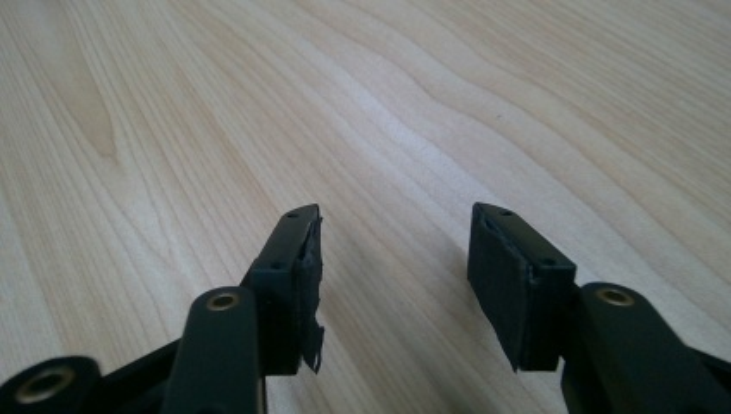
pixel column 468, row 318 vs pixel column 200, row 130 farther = Pixel column 200, row 130.
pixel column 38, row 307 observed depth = 0.116 meters.
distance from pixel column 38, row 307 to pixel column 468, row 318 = 0.131 meters.
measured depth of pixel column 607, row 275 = 0.108 meters.
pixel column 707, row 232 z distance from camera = 0.111 meters.
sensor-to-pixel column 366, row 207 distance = 0.122 meters.
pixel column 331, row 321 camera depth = 0.108 meters.
